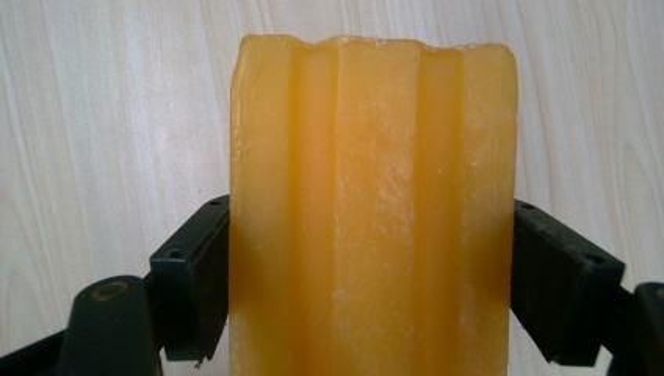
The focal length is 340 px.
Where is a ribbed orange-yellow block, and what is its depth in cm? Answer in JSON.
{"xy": [371, 195], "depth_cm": 7.7}
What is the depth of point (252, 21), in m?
0.185
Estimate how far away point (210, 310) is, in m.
0.072
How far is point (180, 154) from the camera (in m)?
0.183
